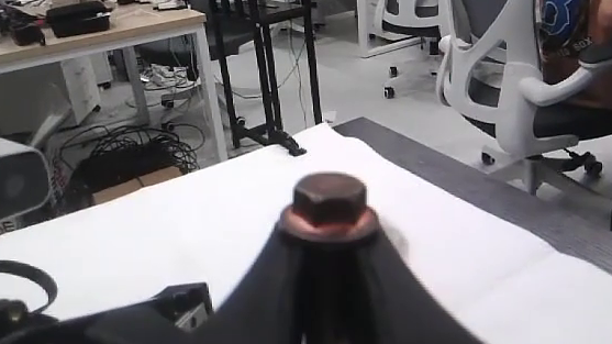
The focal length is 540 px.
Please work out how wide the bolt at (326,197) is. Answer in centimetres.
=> 1.4
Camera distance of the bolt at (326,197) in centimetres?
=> 10.2
